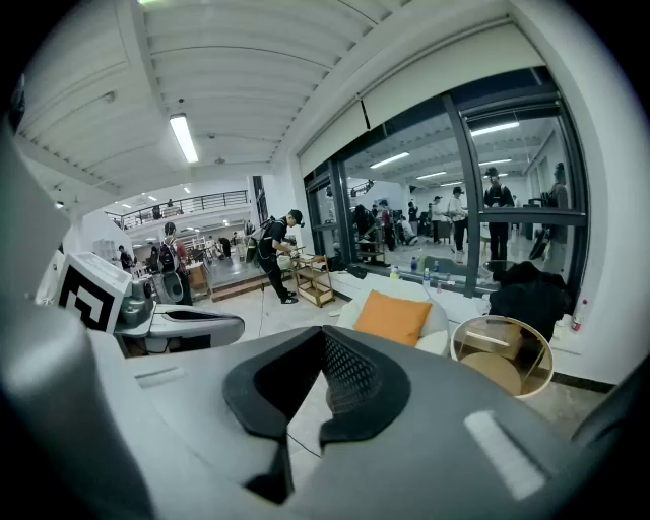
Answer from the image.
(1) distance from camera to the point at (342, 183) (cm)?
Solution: 217.5
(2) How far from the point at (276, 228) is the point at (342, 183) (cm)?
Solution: 118.3
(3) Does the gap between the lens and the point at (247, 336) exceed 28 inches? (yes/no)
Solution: yes
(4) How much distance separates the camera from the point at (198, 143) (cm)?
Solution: 176.2
